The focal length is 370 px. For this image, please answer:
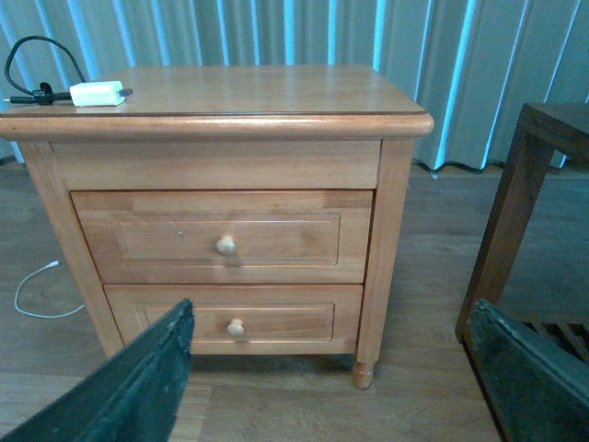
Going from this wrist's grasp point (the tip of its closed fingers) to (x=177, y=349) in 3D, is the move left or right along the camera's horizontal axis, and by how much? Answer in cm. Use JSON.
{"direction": "left", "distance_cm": 3.6}

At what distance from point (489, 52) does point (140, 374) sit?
1.58 m

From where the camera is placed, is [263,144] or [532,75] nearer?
[263,144]

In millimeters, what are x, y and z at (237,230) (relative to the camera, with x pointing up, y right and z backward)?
(-7, -74, -480)

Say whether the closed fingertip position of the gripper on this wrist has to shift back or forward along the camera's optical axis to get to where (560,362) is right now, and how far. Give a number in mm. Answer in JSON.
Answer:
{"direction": "back", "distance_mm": 26}

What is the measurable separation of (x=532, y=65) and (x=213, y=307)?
1456 mm

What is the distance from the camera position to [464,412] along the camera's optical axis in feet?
2.10

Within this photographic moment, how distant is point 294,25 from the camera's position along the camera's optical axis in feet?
4.23

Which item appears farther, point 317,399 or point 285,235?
point 317,399

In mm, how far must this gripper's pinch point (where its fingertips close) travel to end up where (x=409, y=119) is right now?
350

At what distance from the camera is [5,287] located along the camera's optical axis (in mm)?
936

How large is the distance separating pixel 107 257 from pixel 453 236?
976mm

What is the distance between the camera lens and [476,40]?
1.30 m

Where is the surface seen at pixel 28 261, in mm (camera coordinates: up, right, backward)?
(-102, -759, -1037)

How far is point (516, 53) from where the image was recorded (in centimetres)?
132.4

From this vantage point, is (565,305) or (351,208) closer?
(351,208)

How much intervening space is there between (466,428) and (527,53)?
1320 mm

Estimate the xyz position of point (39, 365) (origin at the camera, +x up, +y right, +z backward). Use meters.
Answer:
(-0.282, -0.516, -0.732)

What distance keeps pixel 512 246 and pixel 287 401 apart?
1.608ft

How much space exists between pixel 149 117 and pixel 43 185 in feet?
0.56

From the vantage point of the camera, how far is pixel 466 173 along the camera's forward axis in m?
1.55

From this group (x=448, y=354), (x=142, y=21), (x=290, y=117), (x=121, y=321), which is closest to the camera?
(x=290, y=117)

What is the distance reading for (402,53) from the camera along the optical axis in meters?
1.35

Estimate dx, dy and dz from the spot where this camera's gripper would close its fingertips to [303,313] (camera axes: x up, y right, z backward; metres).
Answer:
(-0.113, 0.005, -0.462)

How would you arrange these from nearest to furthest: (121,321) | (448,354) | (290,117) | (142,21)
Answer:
(290,117) → (121,321) → (448,354) → (142,21)

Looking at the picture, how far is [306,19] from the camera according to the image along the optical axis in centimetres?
127.7

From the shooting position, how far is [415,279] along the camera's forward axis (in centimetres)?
95.3
